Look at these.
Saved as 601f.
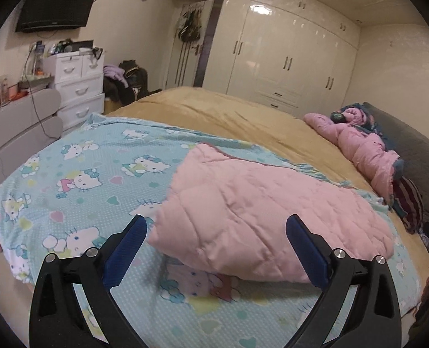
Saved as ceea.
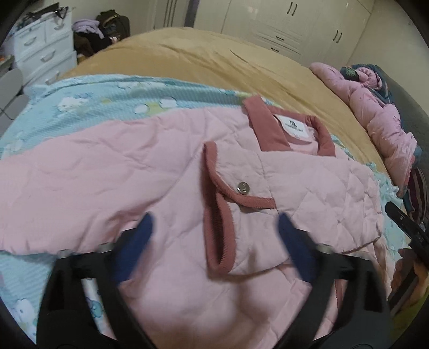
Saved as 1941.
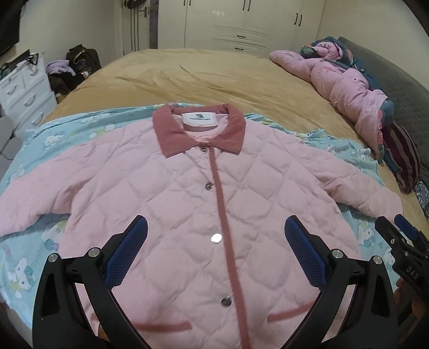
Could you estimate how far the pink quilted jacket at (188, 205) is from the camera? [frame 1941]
The camera sees the pink quilted jacket at (188, 205) at a depth of 27.5 centimeters.
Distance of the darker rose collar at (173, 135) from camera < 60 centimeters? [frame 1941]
yep
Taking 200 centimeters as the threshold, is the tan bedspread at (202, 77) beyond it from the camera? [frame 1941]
nope
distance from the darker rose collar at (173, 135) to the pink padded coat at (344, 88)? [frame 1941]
Measured point to point, the darker rose collar at (173, 135) and the pink padded coat at (344, 88) are 91.0 centimeters apart.
